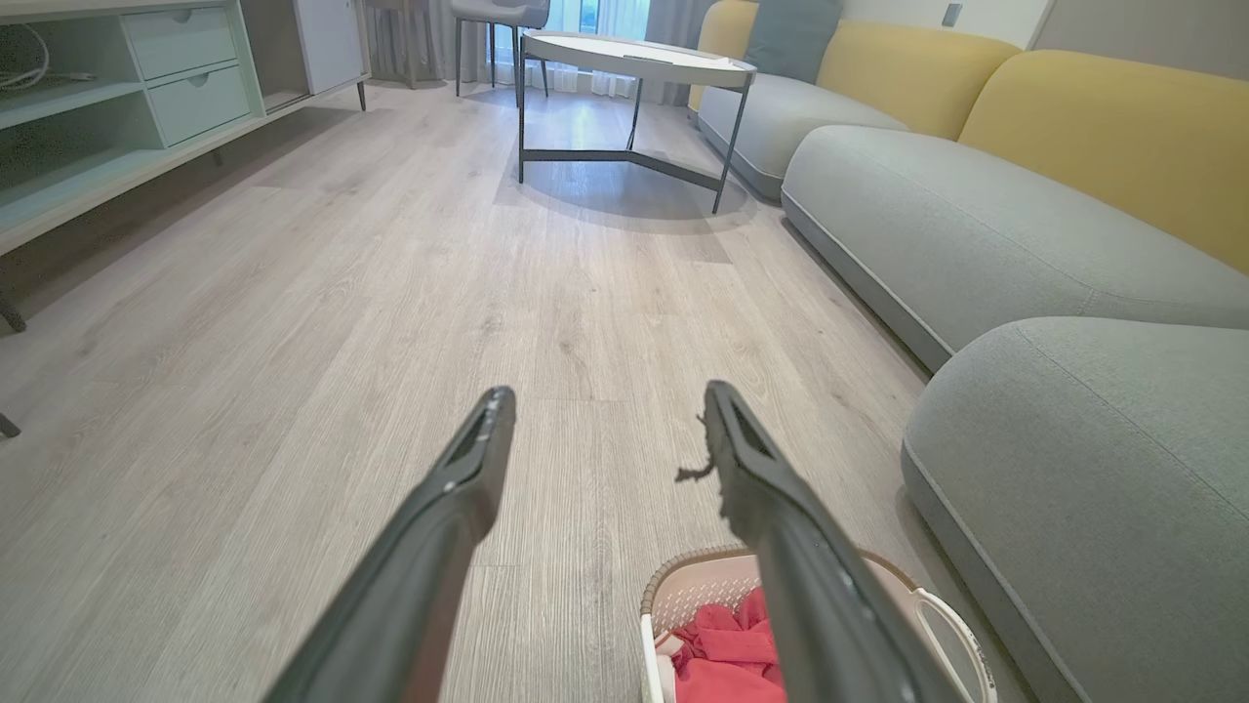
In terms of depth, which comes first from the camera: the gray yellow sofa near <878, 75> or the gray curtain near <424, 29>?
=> The gray yellow sofa.
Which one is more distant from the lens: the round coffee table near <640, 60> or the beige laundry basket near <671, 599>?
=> The round coffee table.
